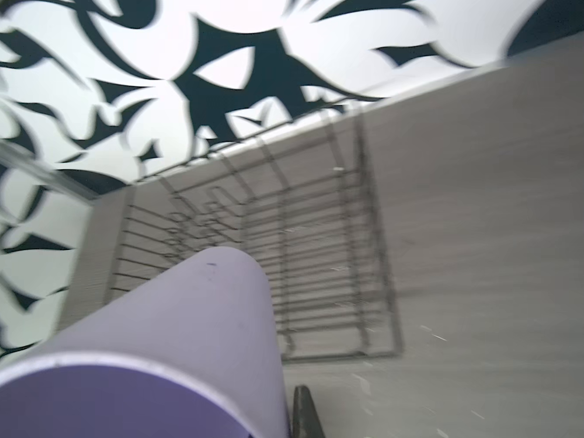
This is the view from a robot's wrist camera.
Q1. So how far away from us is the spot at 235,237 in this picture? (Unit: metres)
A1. I'd say 0.571 metres.

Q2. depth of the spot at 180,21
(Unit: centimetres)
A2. It's about 47.9 centimetres away.

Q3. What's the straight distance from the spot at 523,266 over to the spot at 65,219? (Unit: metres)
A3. Straight line: 0.978 metres.

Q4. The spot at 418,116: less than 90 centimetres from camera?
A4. yes

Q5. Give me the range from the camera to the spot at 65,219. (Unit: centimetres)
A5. Approximately 77.0 centimetres.

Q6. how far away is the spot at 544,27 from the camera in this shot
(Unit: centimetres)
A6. Roughly 46.1 centimetres from the viewpoint.

